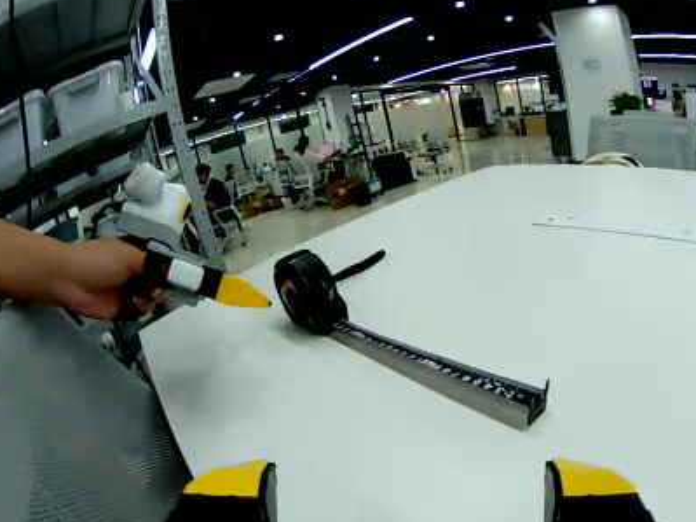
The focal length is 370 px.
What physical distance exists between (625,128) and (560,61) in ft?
14.68

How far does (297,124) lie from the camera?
6156 millimetres

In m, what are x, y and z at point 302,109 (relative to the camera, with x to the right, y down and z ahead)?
(-0.872, -2.667, 6.117)

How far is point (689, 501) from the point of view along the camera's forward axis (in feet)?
0.31

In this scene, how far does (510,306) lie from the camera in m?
0.34

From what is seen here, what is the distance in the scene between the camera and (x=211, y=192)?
14.576 ft

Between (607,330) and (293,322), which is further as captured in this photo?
(293,322)

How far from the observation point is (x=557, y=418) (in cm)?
19.6

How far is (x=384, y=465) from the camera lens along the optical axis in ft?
0.69

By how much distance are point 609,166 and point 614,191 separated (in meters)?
0.34

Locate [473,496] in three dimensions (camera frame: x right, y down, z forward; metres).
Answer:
(0.066, 0.132, 0.167)

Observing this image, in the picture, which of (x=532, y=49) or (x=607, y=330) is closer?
(x=607, y=330)

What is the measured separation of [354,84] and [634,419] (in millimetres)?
6604

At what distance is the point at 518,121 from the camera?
5.26 metres

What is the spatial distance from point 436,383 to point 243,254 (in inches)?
156.51

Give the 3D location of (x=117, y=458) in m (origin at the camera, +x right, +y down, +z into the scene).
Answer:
(-0.198, 0.151, 0.227)

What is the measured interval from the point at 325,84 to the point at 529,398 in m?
6.64

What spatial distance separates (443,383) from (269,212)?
6.07 metres

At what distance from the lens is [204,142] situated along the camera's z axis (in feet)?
19.21

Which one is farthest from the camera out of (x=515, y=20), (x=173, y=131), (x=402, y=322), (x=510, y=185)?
(x=515, y=20)

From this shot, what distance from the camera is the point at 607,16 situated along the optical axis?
337.3 centimetres

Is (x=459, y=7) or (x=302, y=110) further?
(x=302, y=110)

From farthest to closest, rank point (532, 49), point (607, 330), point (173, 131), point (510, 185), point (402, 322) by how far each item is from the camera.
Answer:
point (532, 49) > point (173, 131) > point (510, 185) > point (402, 322) > point (607, 330)
